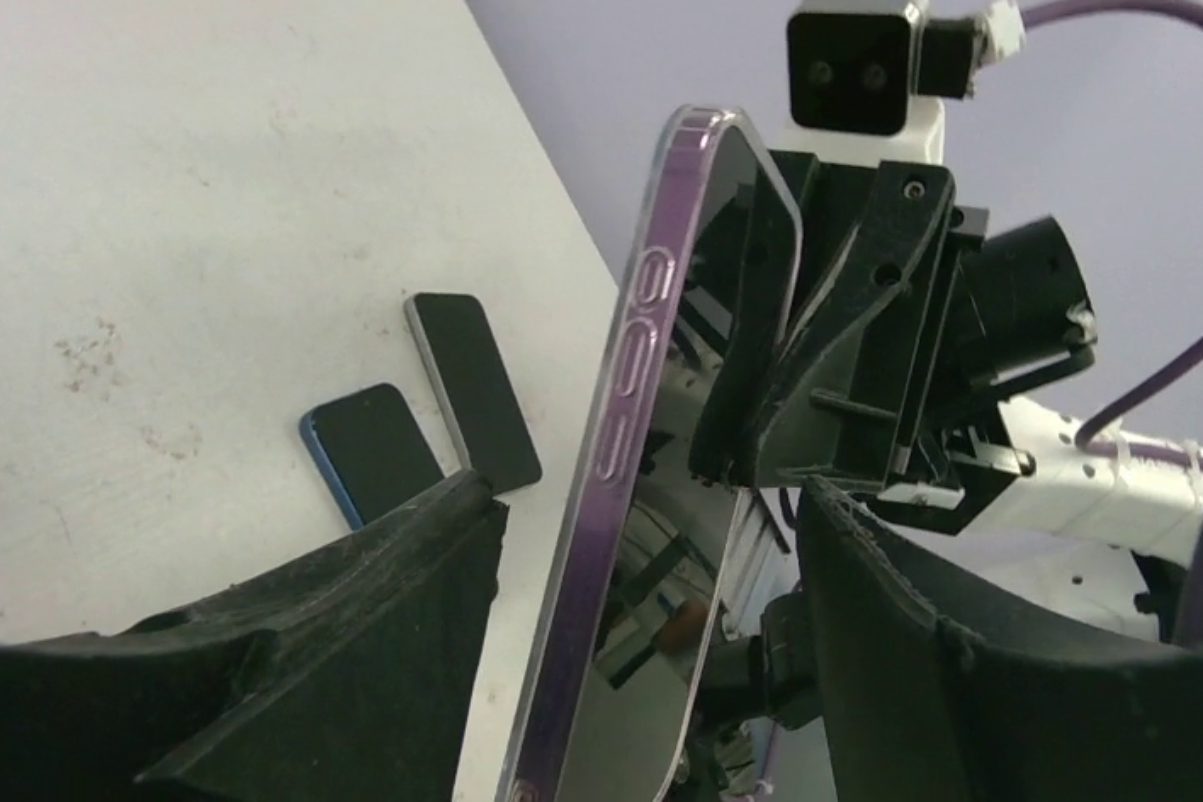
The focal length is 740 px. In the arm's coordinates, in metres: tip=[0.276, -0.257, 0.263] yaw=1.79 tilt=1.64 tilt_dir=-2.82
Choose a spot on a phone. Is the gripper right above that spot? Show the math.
Phone: pixel (362, 437)
Going straight down, the gripper lands at: (31, 743)
Error right in the image ≈ 0.058 m
Error up in the image ≈ 0.182 m
Image right, in the arm's axes = (cos(yaw), sin(yaw)) = (cos(1.79), sin(1.79)) = (-0.217, 0.976)
Image up, in the arm's axes = (-sin(yaw), cos(yaw)) = (-0.976, -0.217)
Move = error right · image right + error up · image up = 0.058 · (-0.217, 0.976) + 0.182 · (-0.976, -0.217) = (-0.190, 0.017) m
Target = tip + move = (0.276, -0.257) + (-0.190, 0.017) = (0.086, -0.240) m
Length of the move = √((-0.190)² + 0.017²) = 0.191 m
Lined up (within 0.02 m)? 0.191 ≥ 0.02, so no
